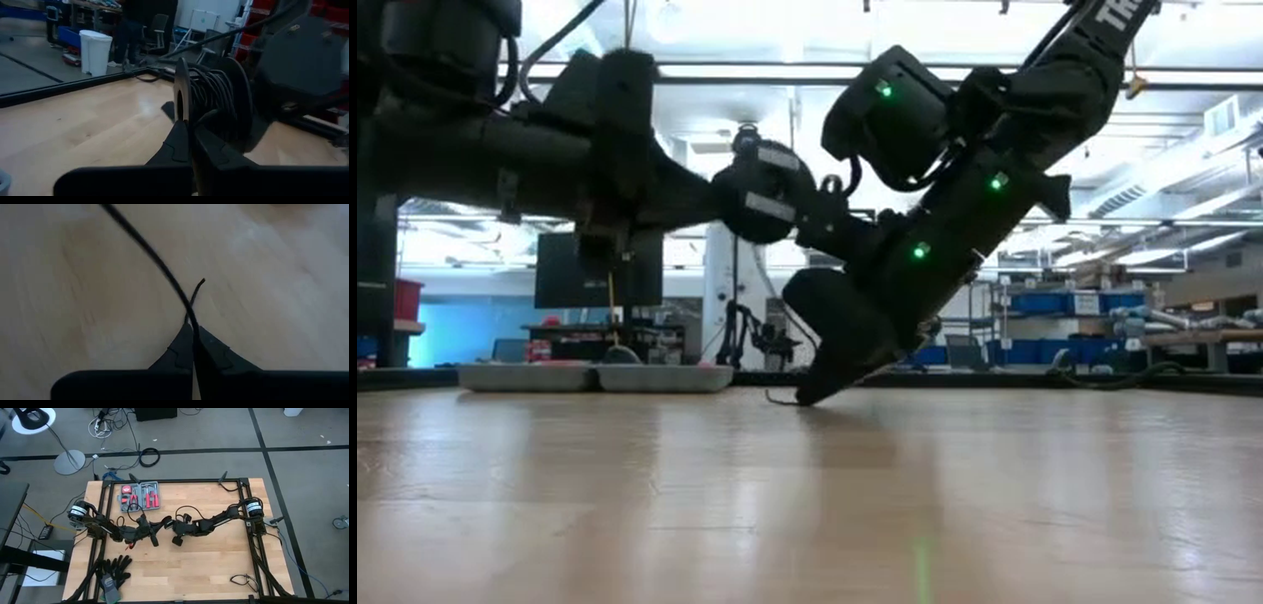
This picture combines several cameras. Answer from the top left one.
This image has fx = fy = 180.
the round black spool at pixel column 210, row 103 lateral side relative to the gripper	Right.
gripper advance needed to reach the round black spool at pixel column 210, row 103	1cm.
